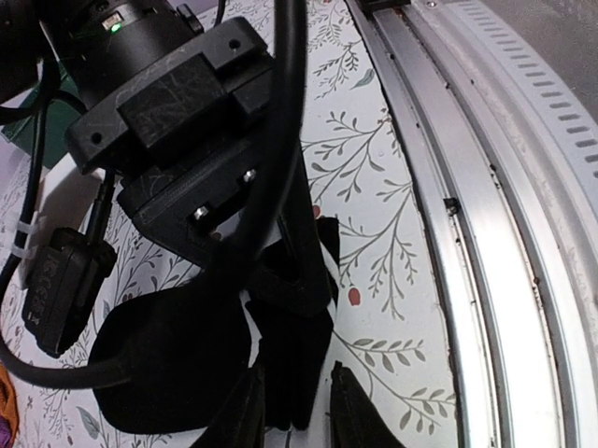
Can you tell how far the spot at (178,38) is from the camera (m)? Around 0.097 m
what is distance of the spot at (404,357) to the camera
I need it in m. Around 0.118 m
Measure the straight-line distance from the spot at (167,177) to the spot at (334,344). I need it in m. Around 0.096 m
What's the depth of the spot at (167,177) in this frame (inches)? Around 3.8 in
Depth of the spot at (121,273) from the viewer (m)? Around 0.202 m
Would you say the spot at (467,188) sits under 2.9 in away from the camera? No
